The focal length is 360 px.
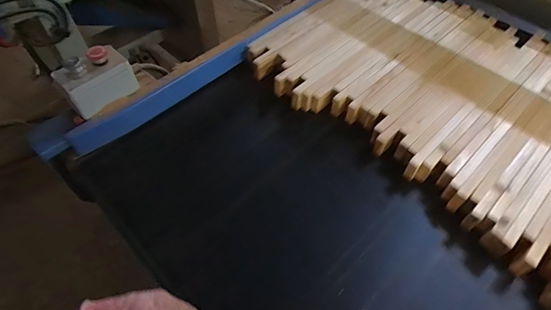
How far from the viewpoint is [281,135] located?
29.53 inches

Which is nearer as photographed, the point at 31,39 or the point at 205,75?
the point at 205,75

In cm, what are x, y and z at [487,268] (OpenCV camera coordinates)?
(35.4, 18.8, 59.2)

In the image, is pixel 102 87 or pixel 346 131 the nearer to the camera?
pixel 102 87

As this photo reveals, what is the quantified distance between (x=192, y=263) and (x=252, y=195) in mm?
153

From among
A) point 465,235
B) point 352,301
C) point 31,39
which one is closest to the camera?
point 352,301

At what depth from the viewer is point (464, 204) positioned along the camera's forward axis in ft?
2.036

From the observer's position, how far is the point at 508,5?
3.811 ft

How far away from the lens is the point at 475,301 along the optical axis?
1.852 ft

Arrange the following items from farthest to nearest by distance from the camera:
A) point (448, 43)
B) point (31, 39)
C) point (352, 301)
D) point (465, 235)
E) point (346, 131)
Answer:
point (31, 39) > point (448, 43) > point (346, 131) > point (465, 235) > point (352, 301)

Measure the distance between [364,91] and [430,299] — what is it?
0.414 metres

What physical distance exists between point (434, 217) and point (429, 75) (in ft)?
1.071

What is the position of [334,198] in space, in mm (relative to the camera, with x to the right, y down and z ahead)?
(110, 81, 663)

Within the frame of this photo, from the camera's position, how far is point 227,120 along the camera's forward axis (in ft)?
2.444

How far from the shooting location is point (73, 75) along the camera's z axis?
25.89 inches

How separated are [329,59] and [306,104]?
128mm

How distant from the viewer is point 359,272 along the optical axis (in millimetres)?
581

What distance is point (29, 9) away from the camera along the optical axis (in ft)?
3.680

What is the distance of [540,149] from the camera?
669mm

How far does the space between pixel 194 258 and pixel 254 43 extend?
51.1 centimetres

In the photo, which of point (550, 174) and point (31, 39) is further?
point (31, 39)

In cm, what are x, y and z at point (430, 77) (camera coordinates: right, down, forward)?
(34.0, -17.1, 78.3)

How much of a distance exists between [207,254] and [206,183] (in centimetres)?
14.4
